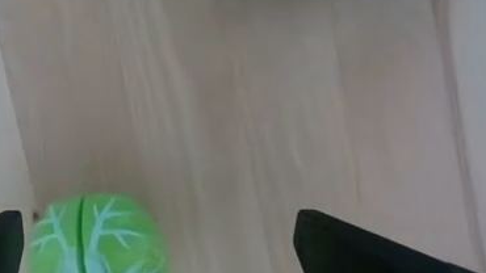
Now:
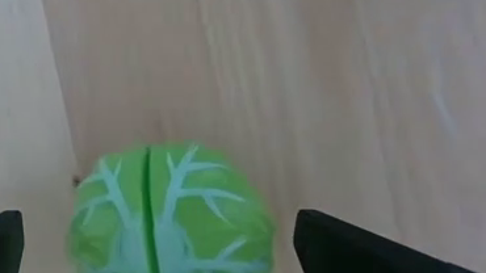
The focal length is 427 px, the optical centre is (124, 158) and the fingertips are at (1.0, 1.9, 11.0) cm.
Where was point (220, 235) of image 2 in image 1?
[126, 260]
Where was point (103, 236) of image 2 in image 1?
[51, 261]
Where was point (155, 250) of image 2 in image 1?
[85, 270]
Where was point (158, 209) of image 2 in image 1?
[86, 243]
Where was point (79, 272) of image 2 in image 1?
out of view
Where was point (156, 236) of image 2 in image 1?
[86, 261]
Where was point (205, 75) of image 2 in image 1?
[127, 134]
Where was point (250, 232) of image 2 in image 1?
[145, 257]
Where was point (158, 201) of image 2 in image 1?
[86, 237]
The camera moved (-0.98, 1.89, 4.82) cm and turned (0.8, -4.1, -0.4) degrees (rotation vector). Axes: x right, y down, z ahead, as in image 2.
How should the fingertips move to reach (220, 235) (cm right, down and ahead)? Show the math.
Match in image 1: (126, 260)
Lens distortion: small
Without the rotation = (126, 260) rotated by (-0.8, 4.1, 0.4) degrees = (156, 267)
Disparity in x = 156 − 220 = -64 px
Pixels from centre = 156 − 124 = 32 px
Depth = (focal length × move right − pixels from centre × move ahead) ÷ disparity = (427 × (-0.98) − 32 × 4.82) ÷ (-64) = (-418.46 − 154.24) ÷ (-64) = -572.7 ÷ (-64) = 8.9 cm
Right of the camera = (x − centre x) × depth ÷ focal length = (220 − 124) × 8.9 ÷ 427 = 2.0 cm
Down from the camera = (y − centre y) × depth ÷ focal length = (235 − 158) × 8.9 ÷ 427 = 1.6 cm
From the fingertips = (right, down, depth) − fingertips = (2.0, 1.6, 8.9) − (1.0, 1.9, 11.0) = (1.0, -0.3, -2.1) cm
Between the fingers? yes
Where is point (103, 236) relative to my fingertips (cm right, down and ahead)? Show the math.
Match in image 1: (51, 261)
Lens distortion: small
Without the rotation = (51, 261) rotated by (-0.8, 4.1, 0.4) degrees = (81, 266)
Disparity in y = 266 − 236 = 30 px
Pixels from centre = 266 − 158 = 108 px
Depth = (focal length × move down − pixels from centre × move ahead) ÷ disparity = (427 × 1.89 − 108 × 4.82) ÷ 30 = (807.03 − 520.56) ÷ 30 = 286.47 ÷ 30 = 9.5 cm
Right of the camera = (x − centre x) × depth ÷ focal length = (103 − 124) × 9.5 ÷ 427 = -0.5 cm
Down from the camera = (y − centre y) × depth ÷ focal length = (236 − 158) × 9.5 ÷ 427 = 1.7 cm
From the fingertips = (right, down, depth) − fingertips = (-0.5, 1.7, 9.5) − (1.0, 1.9, 11.0) = (-1.5, -0.2, -1.5) cm
Between the fingers? yes
